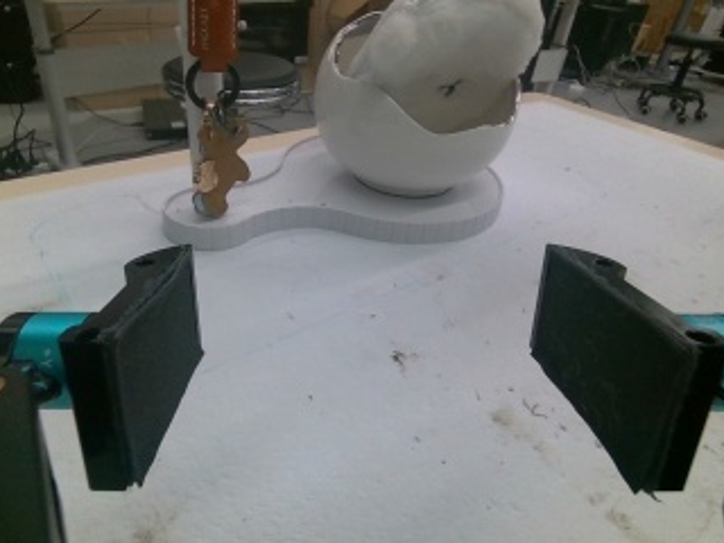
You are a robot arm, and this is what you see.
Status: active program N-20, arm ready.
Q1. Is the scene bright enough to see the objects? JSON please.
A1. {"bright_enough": true}

Q2. What's the distance to point (240, 426) from the camera position? I need it in cm.
A2. 19.0

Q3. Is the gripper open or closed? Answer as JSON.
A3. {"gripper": "open"}

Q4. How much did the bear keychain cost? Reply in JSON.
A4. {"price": null, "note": "can't tell from the photo"}

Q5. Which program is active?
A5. The active program is N-20.

